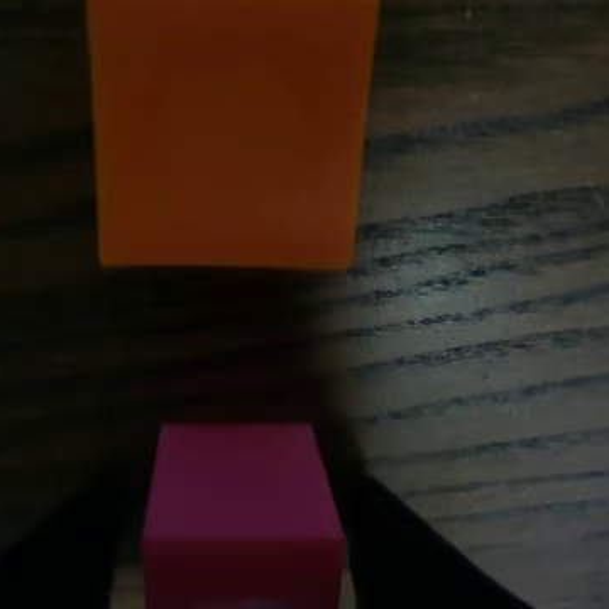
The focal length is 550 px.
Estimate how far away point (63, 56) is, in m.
0.07
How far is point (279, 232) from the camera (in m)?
0.06
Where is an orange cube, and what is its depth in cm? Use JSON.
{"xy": [225, 136], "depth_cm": 5.3}
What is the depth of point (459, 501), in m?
0.10
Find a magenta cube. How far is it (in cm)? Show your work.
Location: (242, 508)
Edge pixels: (146, 515), (337, 515)
Apparent span = 337 - 146 = 191 px
Physical span ≈ 2.5 cm
Depth = focal length × physical span / apparent span = 550 × 2.5 / 191 = 7.2 cm
